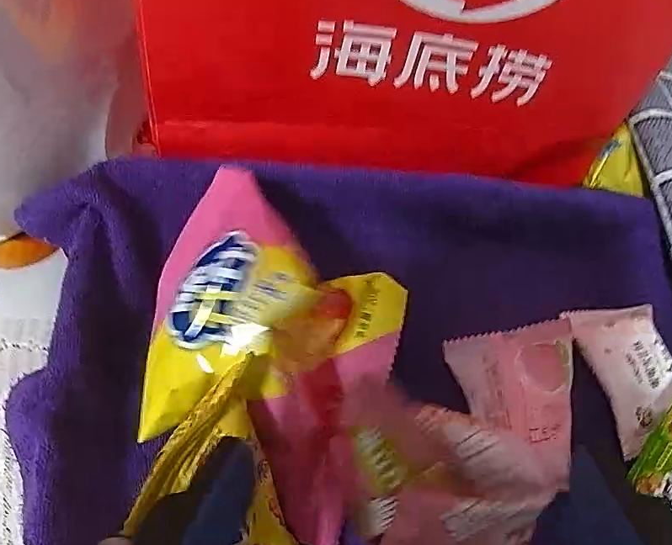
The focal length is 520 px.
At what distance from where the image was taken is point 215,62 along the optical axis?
0.185m

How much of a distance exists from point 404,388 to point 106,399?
0.385 ft

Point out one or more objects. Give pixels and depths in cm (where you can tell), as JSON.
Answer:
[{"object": "purple cloth", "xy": [506, 231], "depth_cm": 24.5}, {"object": "yellow packet", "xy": [253, 534]}, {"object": "blurred pink packet", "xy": [447, 484]}, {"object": "pink-and-yellow bag", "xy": [228, 307], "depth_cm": 14.8}]

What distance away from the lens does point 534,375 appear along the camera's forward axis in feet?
0.631

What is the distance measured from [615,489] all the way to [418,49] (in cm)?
16.6

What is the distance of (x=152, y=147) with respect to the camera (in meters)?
0.235

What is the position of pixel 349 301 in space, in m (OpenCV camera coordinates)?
(0.005, 0.011, 0.188)

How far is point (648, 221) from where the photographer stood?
0.243 metres

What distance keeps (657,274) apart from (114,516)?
0.279 meters

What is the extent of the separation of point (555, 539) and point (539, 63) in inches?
7.78

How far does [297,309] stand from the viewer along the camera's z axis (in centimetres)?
15.5

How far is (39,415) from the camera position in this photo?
0.493ft

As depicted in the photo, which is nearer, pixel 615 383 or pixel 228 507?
pixel 228 507

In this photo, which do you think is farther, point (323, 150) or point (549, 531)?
point (323, 150)

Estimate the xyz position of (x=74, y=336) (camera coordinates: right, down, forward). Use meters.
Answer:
(-0.096, 0.021, 0.170)

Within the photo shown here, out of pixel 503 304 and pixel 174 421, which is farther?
pixel 503 304

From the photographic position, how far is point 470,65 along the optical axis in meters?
0.191

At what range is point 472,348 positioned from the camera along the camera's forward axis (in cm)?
20.3
